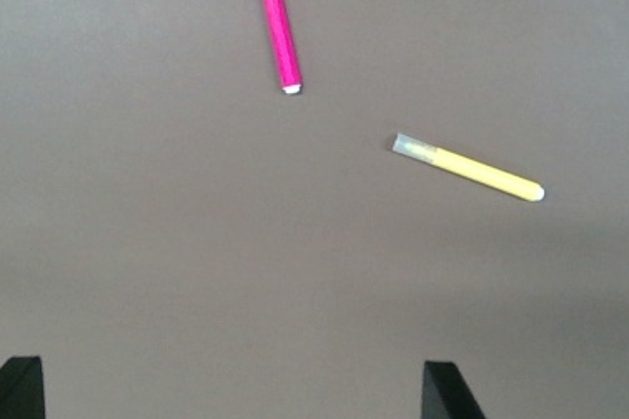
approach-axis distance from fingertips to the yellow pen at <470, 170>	0.38 m.
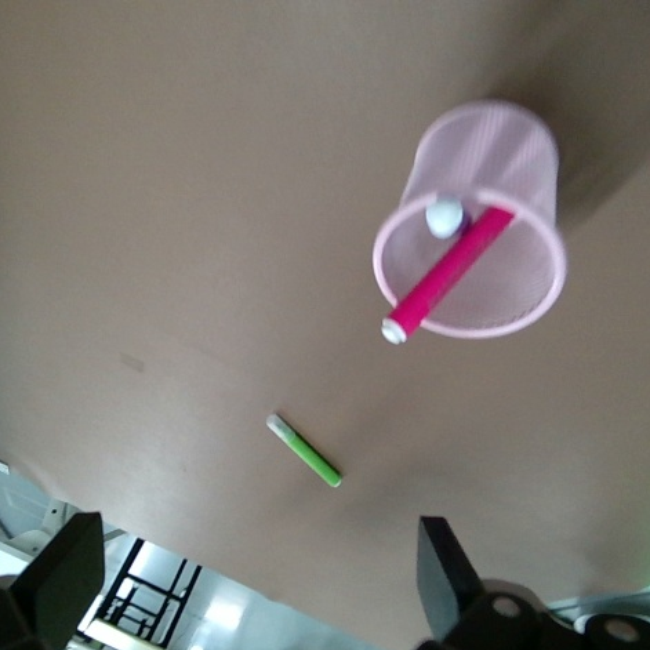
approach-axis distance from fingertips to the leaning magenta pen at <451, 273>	0.10 m.
